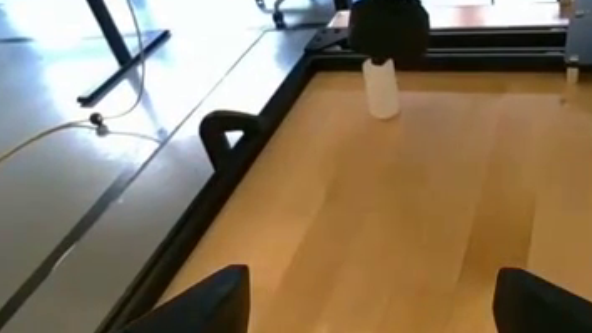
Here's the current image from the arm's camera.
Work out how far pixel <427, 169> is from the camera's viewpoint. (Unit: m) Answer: 0.52
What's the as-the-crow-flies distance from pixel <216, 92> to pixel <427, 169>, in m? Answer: 2.27
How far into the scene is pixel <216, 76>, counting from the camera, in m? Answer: 2.85
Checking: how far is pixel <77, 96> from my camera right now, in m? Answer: 3.02
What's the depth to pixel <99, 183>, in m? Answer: 2.30
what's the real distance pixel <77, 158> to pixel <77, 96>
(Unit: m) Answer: 0.64
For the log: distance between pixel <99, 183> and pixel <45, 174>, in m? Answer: 0.32
